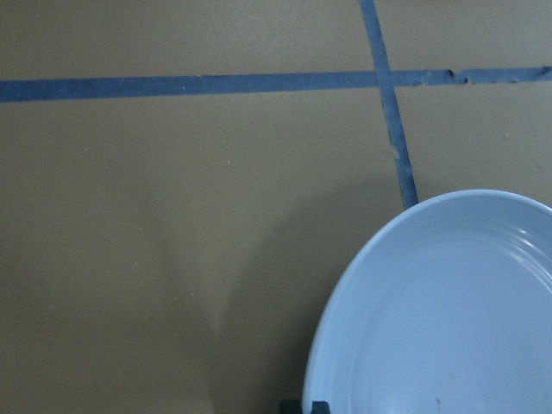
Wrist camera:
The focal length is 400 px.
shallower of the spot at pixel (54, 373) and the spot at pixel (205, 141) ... spot at pixel (54, 373)
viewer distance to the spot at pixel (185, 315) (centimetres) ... 17.9
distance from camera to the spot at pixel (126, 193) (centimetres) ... 18.0
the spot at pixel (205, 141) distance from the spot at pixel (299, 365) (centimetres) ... 11.6
